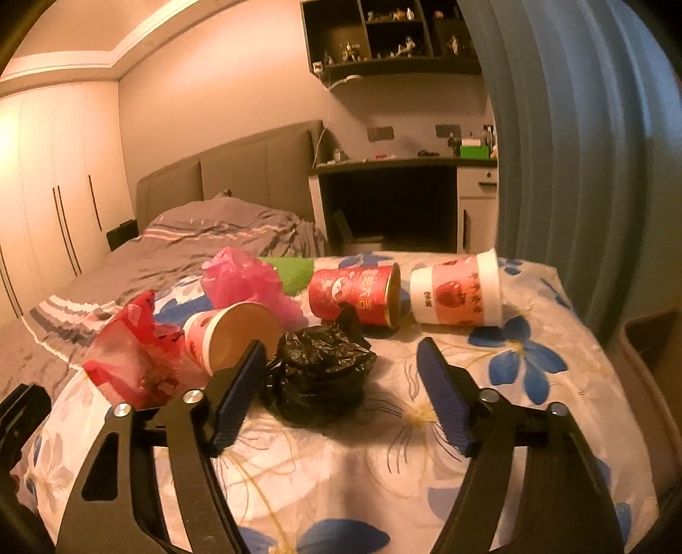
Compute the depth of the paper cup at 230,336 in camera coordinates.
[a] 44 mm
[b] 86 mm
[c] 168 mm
[c] 168 mm
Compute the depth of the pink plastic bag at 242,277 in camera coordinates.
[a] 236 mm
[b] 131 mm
[a] 236 mm
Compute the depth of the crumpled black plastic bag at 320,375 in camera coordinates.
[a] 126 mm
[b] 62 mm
[a] 126 mm
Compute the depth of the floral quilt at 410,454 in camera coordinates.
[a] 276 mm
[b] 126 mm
[b] 126 mm
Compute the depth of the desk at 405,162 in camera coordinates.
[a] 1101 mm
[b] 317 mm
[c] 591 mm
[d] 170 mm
[a] 1101 mm
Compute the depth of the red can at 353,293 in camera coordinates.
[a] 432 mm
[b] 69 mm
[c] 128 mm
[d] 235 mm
[d] 235 mm
